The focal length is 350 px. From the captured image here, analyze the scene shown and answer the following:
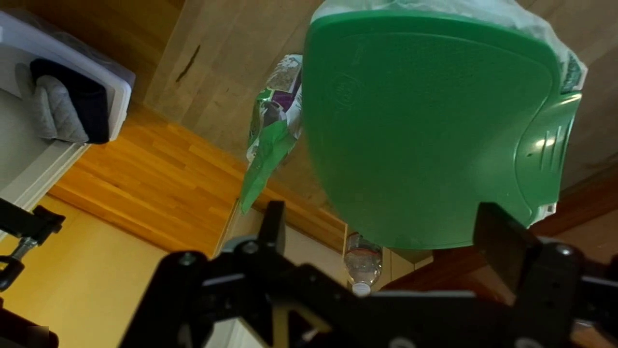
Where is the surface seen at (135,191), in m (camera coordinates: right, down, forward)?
(-1.172, 0.107, 2.368)

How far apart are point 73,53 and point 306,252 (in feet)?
5.35

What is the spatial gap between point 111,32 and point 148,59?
0.18 meters

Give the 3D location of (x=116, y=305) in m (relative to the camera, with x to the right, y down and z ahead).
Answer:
(-1.318, 0.879, 2.393)

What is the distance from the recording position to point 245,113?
0.59 meters

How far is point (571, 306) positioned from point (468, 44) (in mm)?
195

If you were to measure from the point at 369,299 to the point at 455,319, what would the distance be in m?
0.02

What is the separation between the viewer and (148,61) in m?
1.65

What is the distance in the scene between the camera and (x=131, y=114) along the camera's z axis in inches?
75.10

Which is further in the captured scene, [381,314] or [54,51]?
[54,51]

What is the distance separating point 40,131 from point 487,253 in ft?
6.75

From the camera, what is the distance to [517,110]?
0.26 m

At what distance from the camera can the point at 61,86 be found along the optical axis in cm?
152.8

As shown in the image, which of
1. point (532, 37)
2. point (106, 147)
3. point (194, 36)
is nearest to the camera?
point (532, 37)

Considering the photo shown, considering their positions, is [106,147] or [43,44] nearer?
[43,44]

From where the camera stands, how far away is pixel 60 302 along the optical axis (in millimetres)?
2214

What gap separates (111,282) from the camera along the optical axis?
244.8 centimetres

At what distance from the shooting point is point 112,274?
2478 millimetres

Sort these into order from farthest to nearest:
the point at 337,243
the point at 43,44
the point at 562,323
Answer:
the point at 337,243 > the point at 43,44 > the point at 562,323

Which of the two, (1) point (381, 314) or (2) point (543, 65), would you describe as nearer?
(1) point (381, 314)

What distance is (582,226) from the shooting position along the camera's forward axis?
17.33 inches

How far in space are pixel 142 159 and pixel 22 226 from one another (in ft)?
6.16

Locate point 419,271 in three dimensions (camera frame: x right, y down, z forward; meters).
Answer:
(0.192, 0.170, 0.629)
